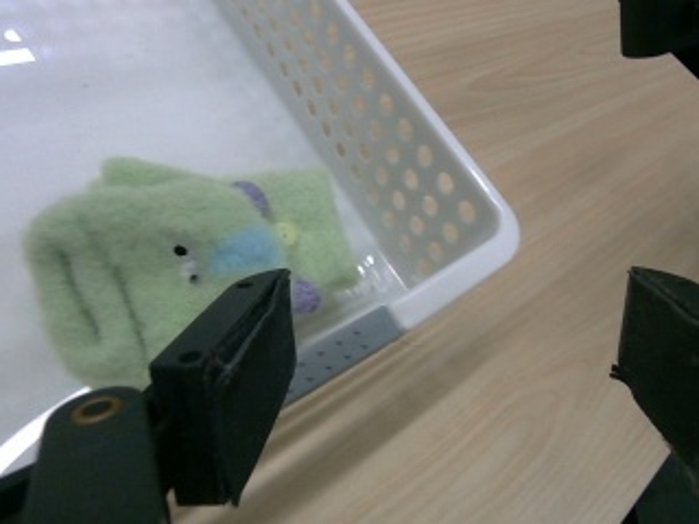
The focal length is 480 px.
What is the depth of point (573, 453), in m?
0.234
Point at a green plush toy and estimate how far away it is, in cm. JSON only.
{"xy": [167, 263], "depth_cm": 15.9}
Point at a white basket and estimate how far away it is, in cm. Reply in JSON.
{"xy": [472, 206], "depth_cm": 18.7}
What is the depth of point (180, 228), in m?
0.156
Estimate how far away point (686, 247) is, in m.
0.341
